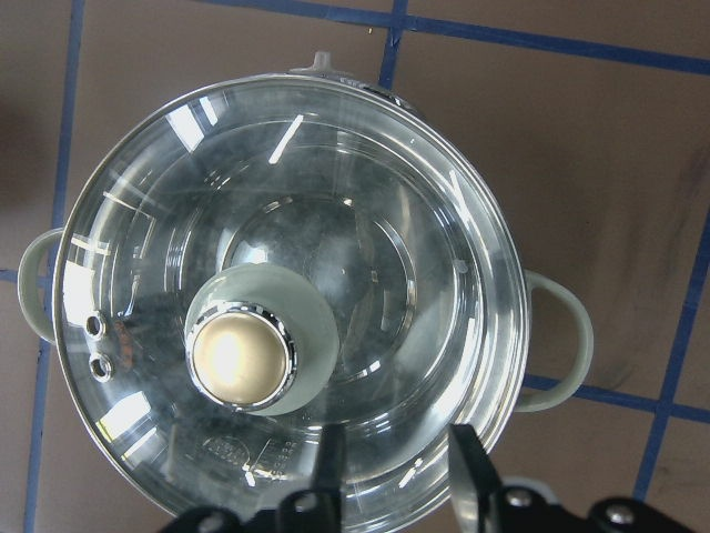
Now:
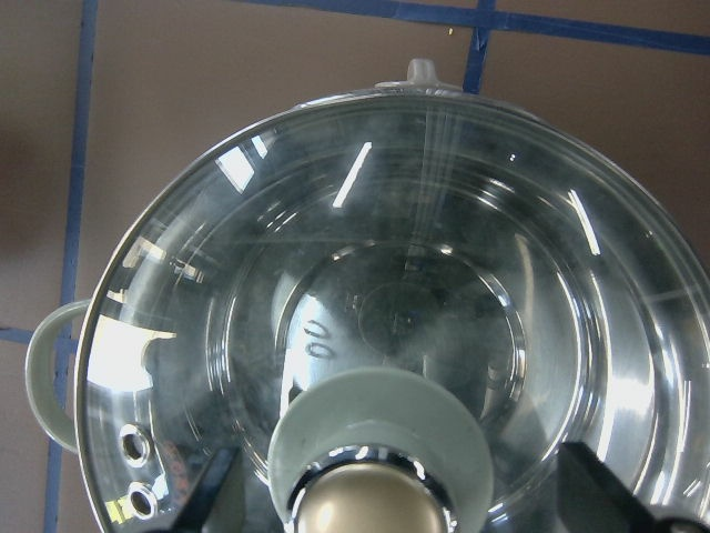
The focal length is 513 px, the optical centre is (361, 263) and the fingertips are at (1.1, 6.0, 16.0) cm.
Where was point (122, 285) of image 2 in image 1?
[90, 214]
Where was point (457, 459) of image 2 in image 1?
[312, 325]
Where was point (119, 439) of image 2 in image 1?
[84, 321]
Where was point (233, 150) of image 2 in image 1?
[180, 108]
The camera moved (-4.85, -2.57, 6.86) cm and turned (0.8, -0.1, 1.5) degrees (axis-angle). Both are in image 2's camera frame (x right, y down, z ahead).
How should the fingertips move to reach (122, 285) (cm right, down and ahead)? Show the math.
Match in image 1: (90, 214)
Lens distortion: small
Without the rotation = (90, 214) rotated by (-0.8, 0.1, -1.5) degrees = (90, 228)
Disparity in y = 228 − 285 = -57 px
Pixels from centre = 228 − 263 = -35 px
Depth = (focal length × move down − pixels from centre × move ahead) ÷ disparity = (513 × (-2.57) − (-35) × 6.86) ÷ (-57) = (-1318.41 − (-240.1)) ÷ (-57) = -1078.31 ÷ (-57) = 18.9 cm
Right of the camera = (x − centre x) × depth ÷ focal length = (122 − 361) × 18.9 ÷ 513 = -8.8 cm
Down from the camera = (y − centre y) × depth ÷ focal length = (285 − 263) × 18.9 ÷ 513 = 0.8 cm
Offset = (right, down, depth) − fingertips = (-8.8, 0.8, 18.9) − (1.1, 6.0, 16.0) = (-9.9, -5.2, 2.9) cm
Between the fingers? no
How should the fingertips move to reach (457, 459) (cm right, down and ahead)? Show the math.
Match in image 1: (312, 325)
Lens distortion: small
Without the rotation = (312, 325) rotated by (-0.8, 0.1, -1.5) degrees = (315, 334)
Disparity in x = 315 − 457 = -142 px
Pixels from centre = 315 − 361 = -46 px
Depth = (focal length × move right − pixels from centre × move ahead) ÷ disparity = (513 × (-4.85) − (-46) × 6.86) ÷ (-142) = (-2488.05 − (-315.56)) ÷ (-142) = -2172.49 ÷ (-142) = 15.3 cm
Right of the camera = (x − centre x) × depth ÷ focal length = (457 − 361) × 15.3 ÷ 513 = 2.9 cm
Down from the camera = (y − centre y) × depth ÷ focal length = (459 − 263) × 15.3 ÷ 513 = 5.8 cm
Offset = (right, down, depth) − fingertips = (2.9, 5.8, 15.3) − (1.1, 6.0, 16.0) = (1.8, -0.2, -0.7) cm
Between the fingers? yes
